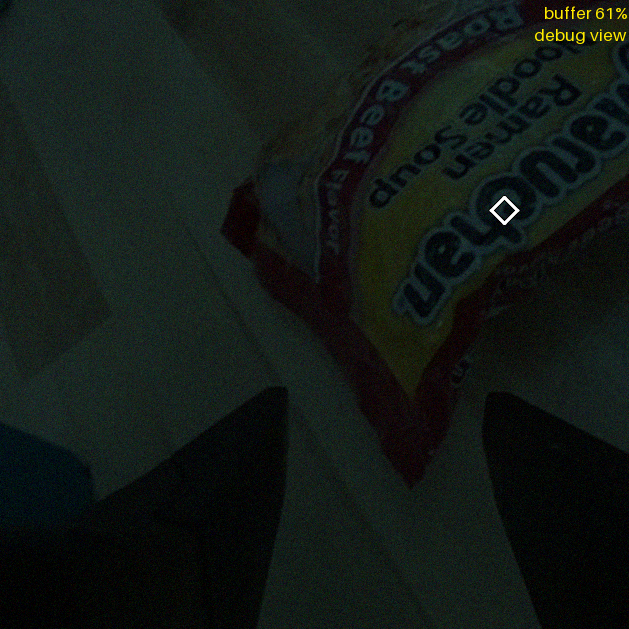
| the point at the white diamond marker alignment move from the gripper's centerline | 1.0 inches to the right; 1.4 inches up |
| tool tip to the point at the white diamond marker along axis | 1.0 inches |
